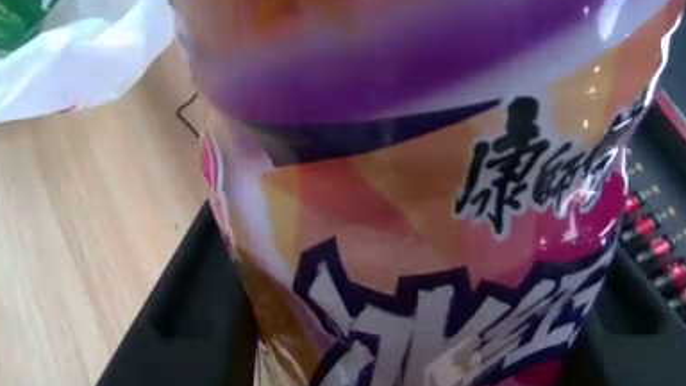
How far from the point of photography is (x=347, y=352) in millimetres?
75

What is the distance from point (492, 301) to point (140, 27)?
0.256m

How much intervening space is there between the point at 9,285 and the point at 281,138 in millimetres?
218

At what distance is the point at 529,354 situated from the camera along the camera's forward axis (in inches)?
3.01

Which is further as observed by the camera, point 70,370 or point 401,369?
point 70,370

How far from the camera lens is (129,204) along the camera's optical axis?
337 mm

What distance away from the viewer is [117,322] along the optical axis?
27.4cm

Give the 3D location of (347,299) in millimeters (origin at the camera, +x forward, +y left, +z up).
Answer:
(70, -1, -13)

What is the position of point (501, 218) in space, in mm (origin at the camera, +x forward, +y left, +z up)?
(63, -17, -3)

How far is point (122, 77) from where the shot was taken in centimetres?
28.8

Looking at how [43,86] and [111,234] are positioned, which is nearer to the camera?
[43,86]

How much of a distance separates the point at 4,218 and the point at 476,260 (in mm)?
244

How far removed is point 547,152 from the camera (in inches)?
2.39

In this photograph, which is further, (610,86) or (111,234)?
(111,234)

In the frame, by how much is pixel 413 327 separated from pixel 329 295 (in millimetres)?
11

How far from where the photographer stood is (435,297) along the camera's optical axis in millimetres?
68

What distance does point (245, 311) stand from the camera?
86mm

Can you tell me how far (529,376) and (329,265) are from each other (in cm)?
3.4

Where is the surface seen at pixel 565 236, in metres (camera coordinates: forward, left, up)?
(0.067, -0.026, -0.005)

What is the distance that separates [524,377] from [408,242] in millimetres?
30

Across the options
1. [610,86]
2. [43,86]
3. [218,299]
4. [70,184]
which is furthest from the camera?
[70,184]

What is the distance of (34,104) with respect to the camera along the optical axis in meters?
0.235

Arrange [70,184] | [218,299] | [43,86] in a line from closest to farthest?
1. [218,299]
2. [43,86]
3. [70,184]
